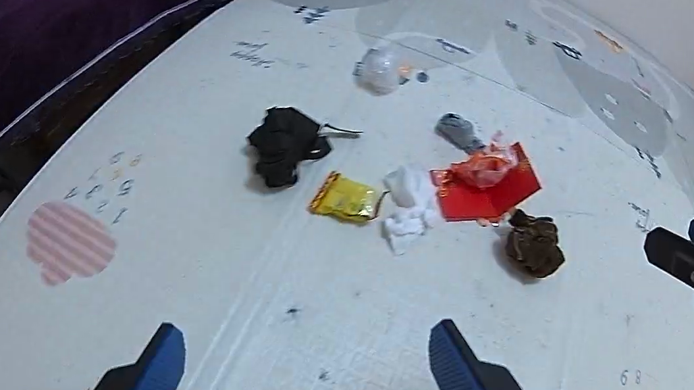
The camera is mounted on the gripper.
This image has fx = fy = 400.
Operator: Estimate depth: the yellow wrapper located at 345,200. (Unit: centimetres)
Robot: 48.8 cm
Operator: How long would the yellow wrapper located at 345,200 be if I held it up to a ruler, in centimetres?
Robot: 7.6 cm
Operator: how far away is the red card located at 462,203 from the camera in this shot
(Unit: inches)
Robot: 20.8 in
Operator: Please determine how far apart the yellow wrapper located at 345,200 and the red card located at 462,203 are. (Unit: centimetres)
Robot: 17.3 cm
